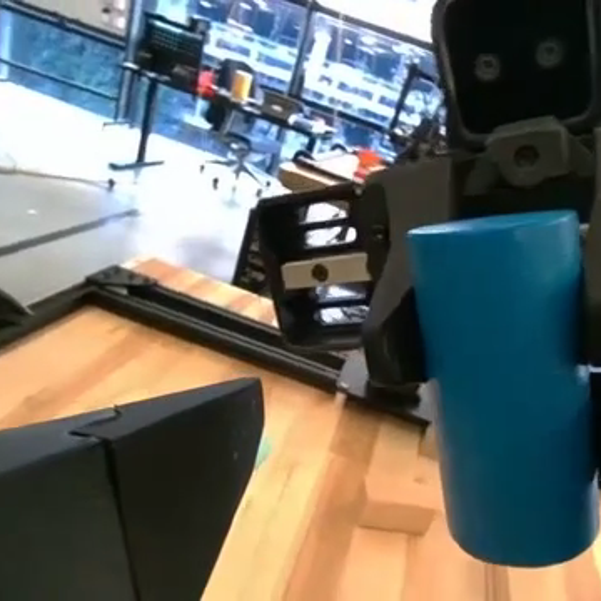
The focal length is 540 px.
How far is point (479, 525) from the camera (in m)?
0.097
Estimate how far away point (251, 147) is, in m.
4.295
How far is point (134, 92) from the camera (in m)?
4.258
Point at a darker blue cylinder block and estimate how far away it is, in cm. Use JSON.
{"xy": [501, 384], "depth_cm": 8.9}
